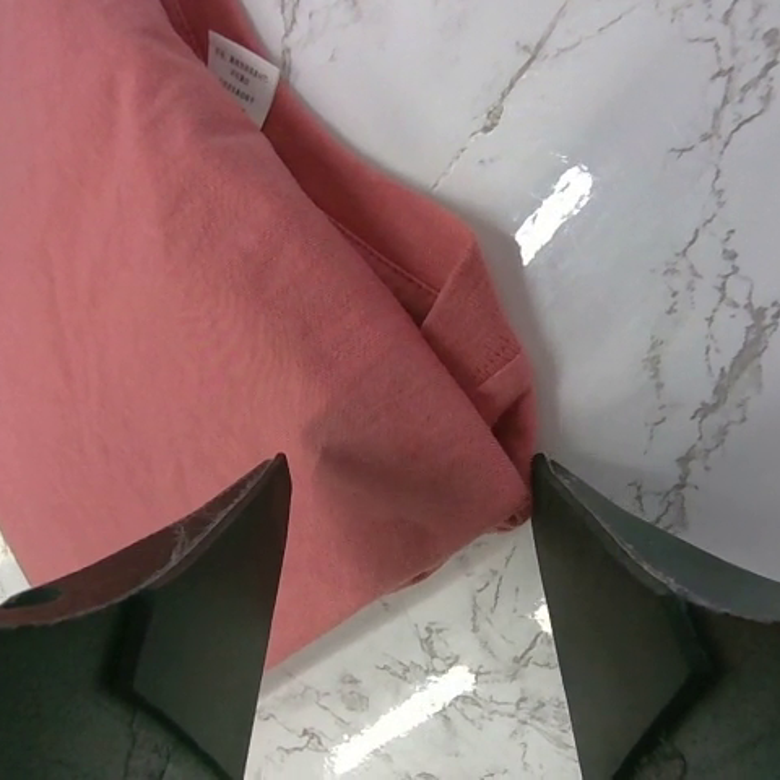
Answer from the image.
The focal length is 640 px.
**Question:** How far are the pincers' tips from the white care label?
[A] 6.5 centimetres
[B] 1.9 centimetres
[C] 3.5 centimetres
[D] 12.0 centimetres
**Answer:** D

